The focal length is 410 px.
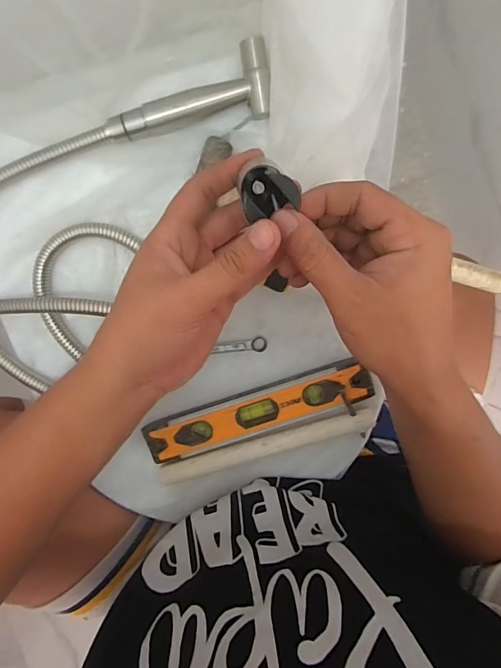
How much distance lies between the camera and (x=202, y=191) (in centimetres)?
25.3

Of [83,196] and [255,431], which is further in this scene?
[255,431]

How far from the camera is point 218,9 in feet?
1.018

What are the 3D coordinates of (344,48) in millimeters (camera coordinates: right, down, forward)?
(57, -174, 247)

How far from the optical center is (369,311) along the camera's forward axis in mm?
227

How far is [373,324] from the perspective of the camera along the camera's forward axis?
22.9cm

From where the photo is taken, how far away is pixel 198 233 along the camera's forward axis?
26.3 cm

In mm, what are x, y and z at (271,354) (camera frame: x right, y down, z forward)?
(20, 20, 387)

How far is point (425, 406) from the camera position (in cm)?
24.7

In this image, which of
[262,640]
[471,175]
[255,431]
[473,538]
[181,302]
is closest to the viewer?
[181,302]

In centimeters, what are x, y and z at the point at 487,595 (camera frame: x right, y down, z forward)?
(17.5, 19.3, 30.0)

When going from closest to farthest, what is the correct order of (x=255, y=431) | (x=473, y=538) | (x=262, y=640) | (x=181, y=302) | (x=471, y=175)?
1. (x=181, y=302)
2. (x=262, y=640)
3. (x=473, y=538)
4. (x=255, y=431)
5. (x=471, y=175)

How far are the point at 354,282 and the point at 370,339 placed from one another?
0.112ft

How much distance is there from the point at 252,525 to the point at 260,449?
67 mm

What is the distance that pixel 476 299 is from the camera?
1.855ft

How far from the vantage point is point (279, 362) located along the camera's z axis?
0.387 metres

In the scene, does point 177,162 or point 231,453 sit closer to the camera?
point 177,162

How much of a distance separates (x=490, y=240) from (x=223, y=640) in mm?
643

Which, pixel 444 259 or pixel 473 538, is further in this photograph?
pixel 473 538

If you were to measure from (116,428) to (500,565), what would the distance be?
30.3 centimetres

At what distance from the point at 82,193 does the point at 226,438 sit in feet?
0.827

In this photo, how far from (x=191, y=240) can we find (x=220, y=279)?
4.7 cm

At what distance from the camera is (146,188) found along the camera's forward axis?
13.46 inches
